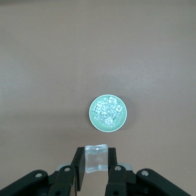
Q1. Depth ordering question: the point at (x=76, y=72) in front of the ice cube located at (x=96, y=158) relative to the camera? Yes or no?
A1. No

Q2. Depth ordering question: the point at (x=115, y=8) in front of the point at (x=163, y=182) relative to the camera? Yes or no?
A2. No

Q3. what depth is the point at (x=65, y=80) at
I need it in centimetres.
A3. 62.6 cm

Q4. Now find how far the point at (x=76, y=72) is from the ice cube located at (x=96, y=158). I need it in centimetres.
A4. 50.3 cm

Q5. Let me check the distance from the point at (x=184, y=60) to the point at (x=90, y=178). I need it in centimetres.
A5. 59.3 cm

